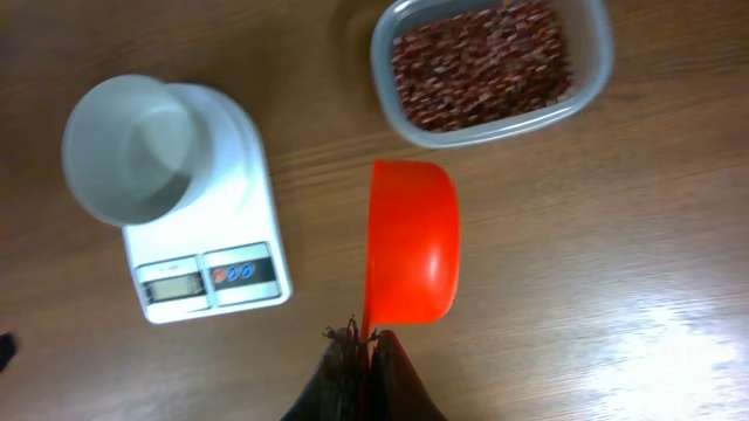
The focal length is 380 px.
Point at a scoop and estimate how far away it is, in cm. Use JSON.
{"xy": [414, 223], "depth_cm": 10.9}
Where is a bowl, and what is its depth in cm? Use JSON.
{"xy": [586, 27], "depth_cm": 26.8}
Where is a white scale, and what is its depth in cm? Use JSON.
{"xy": [208, 270], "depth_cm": 36.4}
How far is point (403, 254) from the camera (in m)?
0.107
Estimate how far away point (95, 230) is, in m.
0.404
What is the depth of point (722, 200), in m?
0.317
